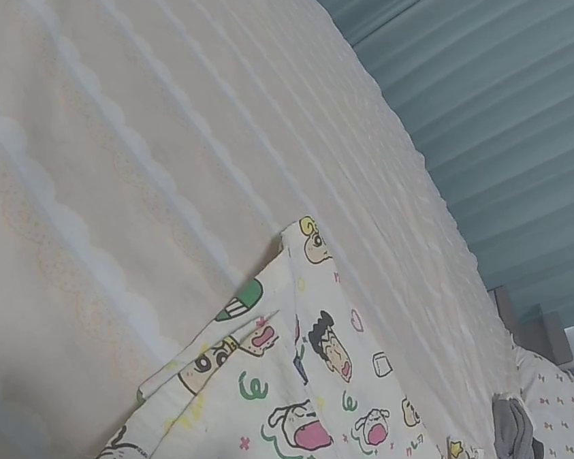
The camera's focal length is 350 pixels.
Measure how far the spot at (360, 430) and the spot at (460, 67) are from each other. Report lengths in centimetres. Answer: 135.1 cm
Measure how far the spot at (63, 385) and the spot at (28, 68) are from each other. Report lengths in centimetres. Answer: 18.7 cm
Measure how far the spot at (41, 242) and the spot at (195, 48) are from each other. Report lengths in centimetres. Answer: 27.2 cm
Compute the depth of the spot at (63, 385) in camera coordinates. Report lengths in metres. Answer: 0.122 m
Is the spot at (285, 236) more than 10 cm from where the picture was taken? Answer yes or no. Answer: Yes
